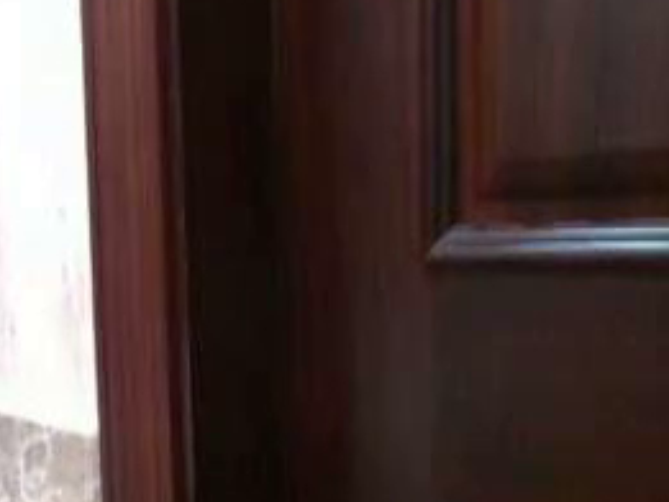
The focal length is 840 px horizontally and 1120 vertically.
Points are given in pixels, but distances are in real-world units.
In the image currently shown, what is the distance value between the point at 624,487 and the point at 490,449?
8.0cm

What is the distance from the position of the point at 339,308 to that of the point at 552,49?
0.19 meters

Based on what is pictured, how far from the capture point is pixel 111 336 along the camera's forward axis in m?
0.57

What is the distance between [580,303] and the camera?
1.690ft

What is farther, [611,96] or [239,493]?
[239,493]

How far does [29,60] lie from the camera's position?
648 mm

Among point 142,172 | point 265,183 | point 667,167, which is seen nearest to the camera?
point 667,167

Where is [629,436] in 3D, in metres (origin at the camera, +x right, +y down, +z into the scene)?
(0.164, 0.080, 0.503)

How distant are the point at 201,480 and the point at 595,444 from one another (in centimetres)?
25.0

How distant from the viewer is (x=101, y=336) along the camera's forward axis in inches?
22.64

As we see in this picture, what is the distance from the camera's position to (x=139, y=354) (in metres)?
0.56

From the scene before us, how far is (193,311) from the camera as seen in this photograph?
1.851 ft

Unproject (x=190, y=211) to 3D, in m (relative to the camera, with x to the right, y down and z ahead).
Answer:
(-0.098, -0.020, 0.563)

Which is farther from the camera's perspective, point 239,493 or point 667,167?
point 239,493

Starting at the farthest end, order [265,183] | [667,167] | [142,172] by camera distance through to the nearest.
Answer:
[265,183] → [142,172] → [667,167]

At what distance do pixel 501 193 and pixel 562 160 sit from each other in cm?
4.0

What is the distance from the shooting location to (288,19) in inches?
24.43

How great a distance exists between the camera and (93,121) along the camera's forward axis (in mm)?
570

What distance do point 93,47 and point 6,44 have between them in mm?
144

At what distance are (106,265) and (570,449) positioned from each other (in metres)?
0.31

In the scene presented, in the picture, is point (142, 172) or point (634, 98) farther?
point (142, 172)

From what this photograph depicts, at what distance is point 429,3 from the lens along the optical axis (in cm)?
56.3

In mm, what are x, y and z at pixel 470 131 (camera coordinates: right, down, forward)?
(82, -55, 552)
